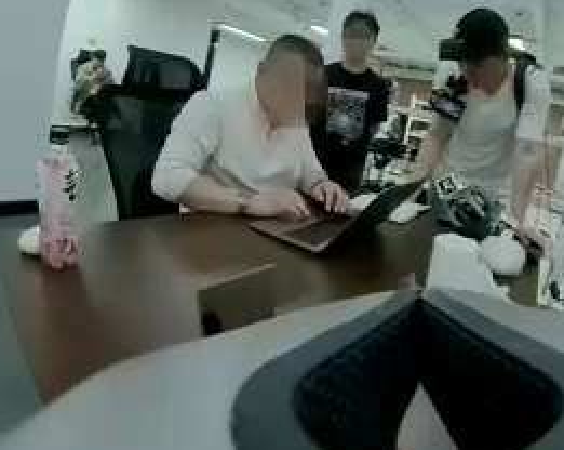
how about the surface at (394, 215), is it farther than 20 inches from the camera
Answer yes or no. -> yes
How far off is the surface at (338, 204) from whoever took this picture (inches)? Reply in plain English. -> Estimated at 37.3 inches.
Checking: how far is the surface at (264, 24) from my camera right now (inches)? Reply in plain English. -> It's 194.3 inches away.
If I'm looking through this camera, how far away is the surface at (519, 3) (inches)? Reply in plain English. -> About 81.7 inches from the camera.
Does the surface at (126, 206) lie farther from the camera than the surface at (511, 271)? Answer yes or no. -> yes
what depth is the surface at (245, 236) at
(Unit: inches) Reply in plain English. -> The camera is 31.6 inches from the surface at (245, 236).
